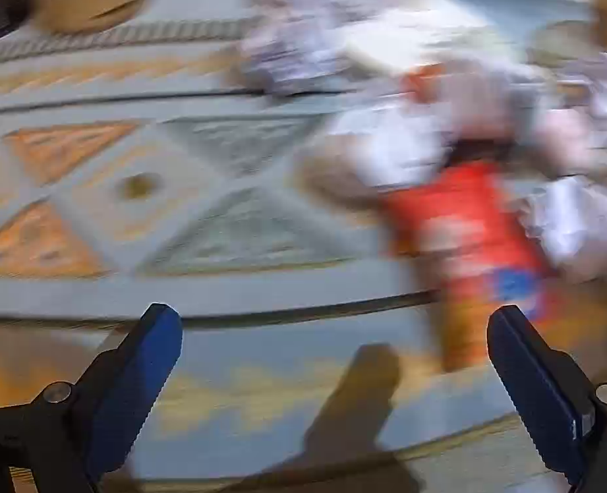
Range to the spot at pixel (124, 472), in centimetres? That's 11.2 cm.
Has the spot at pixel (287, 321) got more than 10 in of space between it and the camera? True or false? false
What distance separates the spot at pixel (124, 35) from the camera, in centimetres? It's about 23.1 cm away.
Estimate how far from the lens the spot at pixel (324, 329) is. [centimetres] The depth is 14.9 cm.
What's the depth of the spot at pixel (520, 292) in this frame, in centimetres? I'd say 14.7 cm.
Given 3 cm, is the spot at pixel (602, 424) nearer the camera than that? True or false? false
